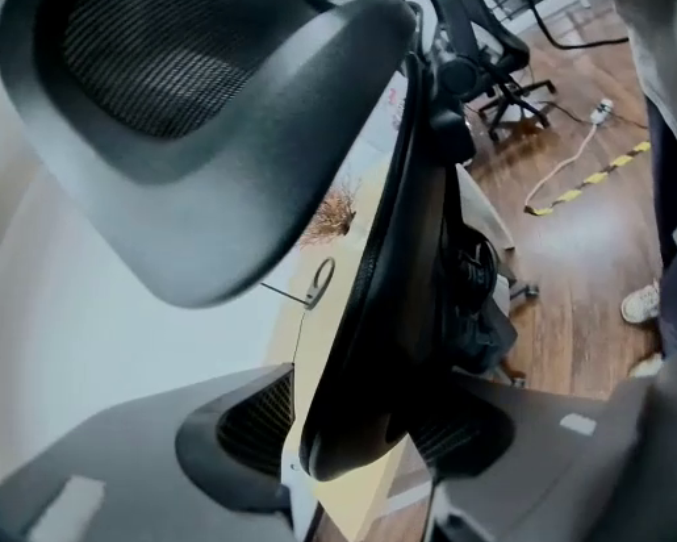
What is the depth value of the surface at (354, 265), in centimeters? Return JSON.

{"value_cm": 54.2}

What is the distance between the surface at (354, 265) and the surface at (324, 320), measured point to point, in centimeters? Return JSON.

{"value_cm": 18.5}

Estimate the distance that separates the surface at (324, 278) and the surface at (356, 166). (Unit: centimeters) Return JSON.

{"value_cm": 100.9}

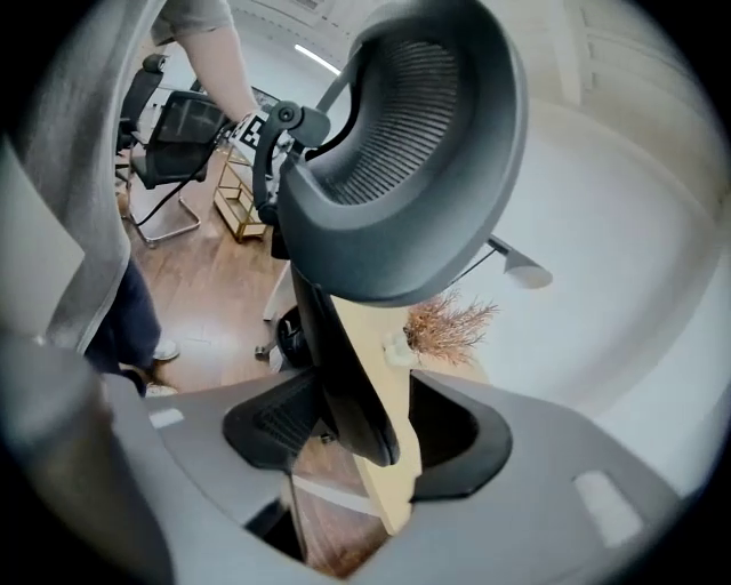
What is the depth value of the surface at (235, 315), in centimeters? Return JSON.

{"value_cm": 86.9}

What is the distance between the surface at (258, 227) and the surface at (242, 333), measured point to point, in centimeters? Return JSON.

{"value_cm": 91.1}

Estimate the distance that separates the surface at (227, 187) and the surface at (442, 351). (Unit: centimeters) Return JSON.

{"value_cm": 206.1}

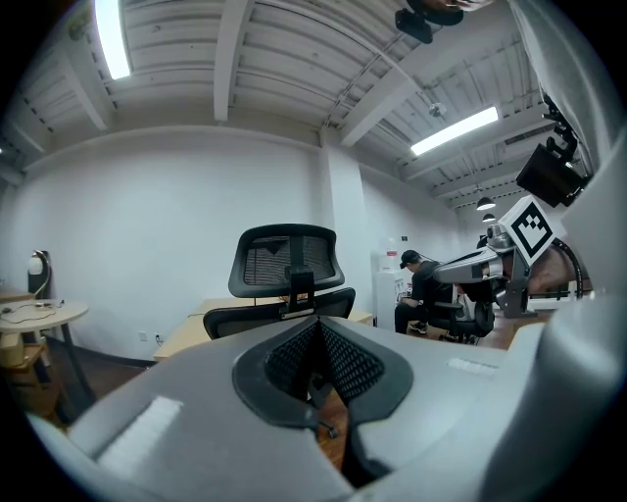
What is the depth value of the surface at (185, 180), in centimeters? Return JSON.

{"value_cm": 109.0}

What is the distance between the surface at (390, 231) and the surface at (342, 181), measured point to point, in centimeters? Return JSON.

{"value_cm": 128.5}

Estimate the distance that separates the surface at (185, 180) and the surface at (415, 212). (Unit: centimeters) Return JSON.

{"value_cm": 391.6}

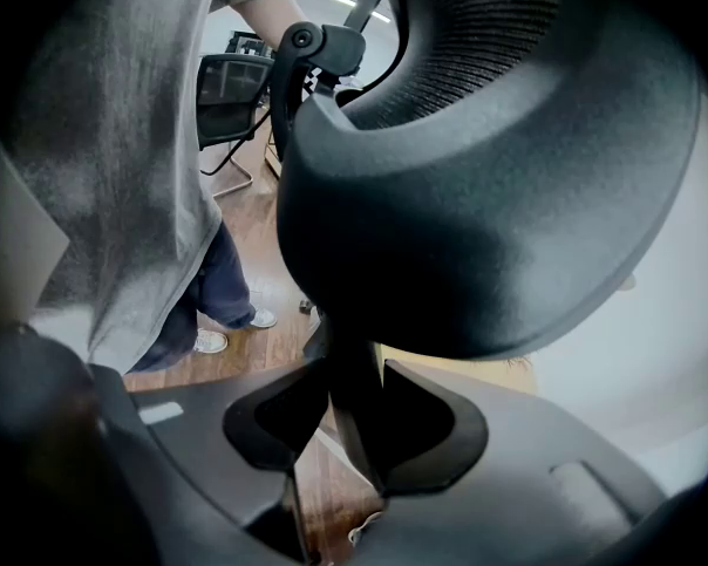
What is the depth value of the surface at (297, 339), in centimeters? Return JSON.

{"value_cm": 90.8}

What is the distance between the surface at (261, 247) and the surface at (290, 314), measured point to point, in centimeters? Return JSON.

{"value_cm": 46.1}

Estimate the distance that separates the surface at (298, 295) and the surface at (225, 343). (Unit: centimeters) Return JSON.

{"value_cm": 46.4}

